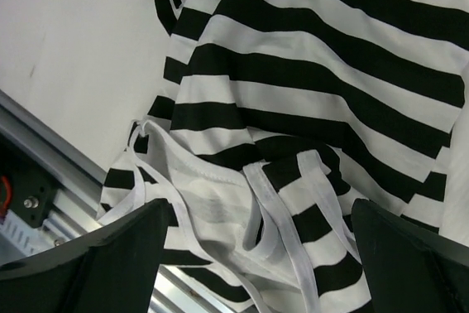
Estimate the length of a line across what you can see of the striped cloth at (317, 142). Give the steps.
Actual size: about 24.6 cm
Edge pixels: (151, 107), (447, 170)
Size in the image = sqrt((447 - 151)^2 + (170 - 107)^2) = 303 px
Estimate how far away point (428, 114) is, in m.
0.222
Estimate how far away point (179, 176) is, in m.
0.259
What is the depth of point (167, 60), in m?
0.260
